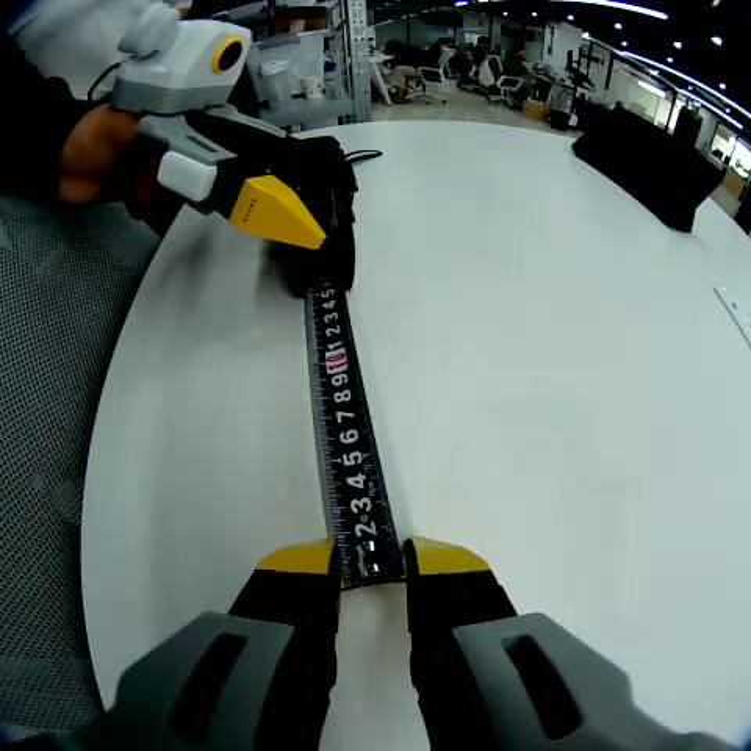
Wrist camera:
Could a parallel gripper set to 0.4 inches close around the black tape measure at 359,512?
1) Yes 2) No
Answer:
2) No
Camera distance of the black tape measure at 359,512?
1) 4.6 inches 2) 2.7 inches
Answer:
1) 4.6 inches
